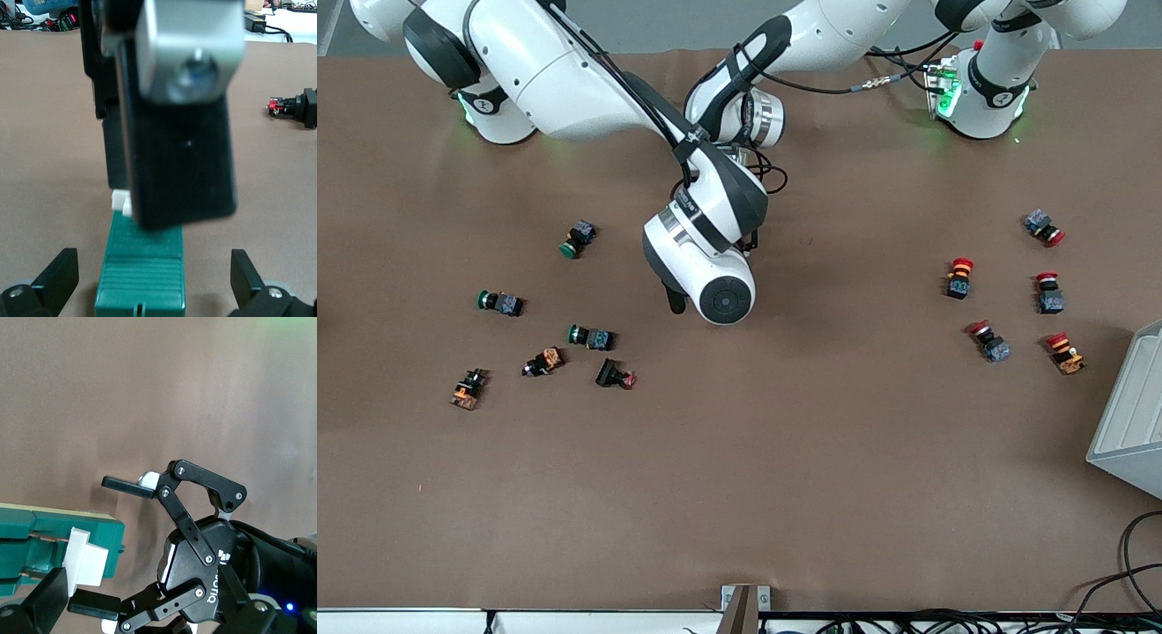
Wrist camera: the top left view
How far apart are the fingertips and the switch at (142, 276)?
Approx. 1.3 in

